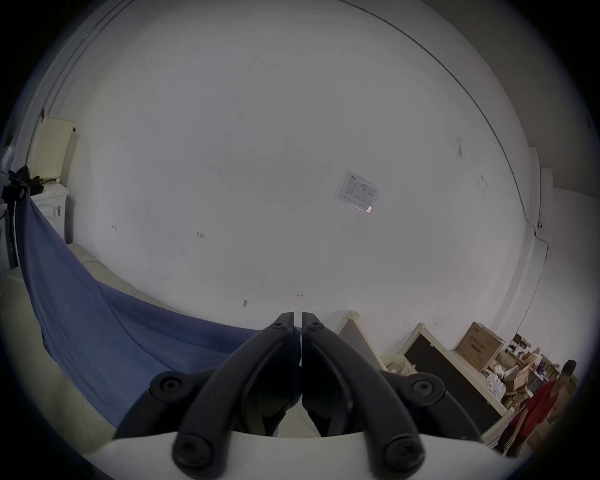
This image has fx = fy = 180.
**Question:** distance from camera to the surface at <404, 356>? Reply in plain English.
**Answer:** The surface at <404, 356> appears at a camera distance of 122.3 cm.

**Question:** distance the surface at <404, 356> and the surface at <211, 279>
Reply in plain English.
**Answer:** Measured in 3D, the distance from the surface at <404, 356> to the surface at <211, 279> is 172.0 cm.

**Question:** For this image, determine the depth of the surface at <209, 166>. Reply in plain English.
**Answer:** In camera coordinates, the surface at <209, 166> has a depth of 74.6 cm.

